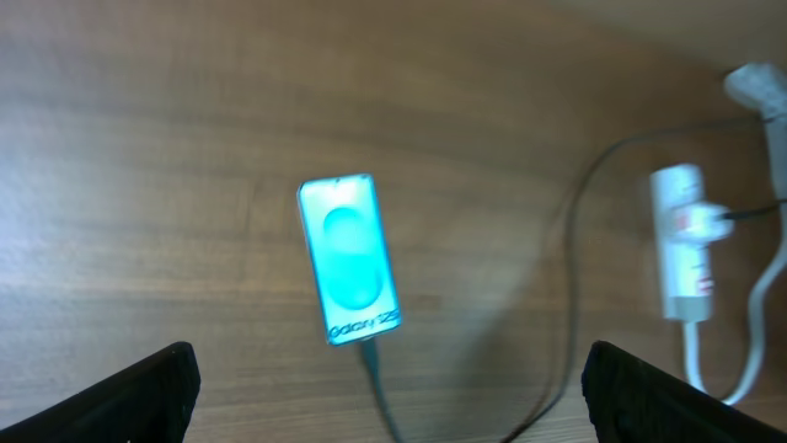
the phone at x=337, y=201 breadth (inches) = 3
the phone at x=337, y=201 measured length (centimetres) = 15
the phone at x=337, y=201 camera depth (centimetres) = 36
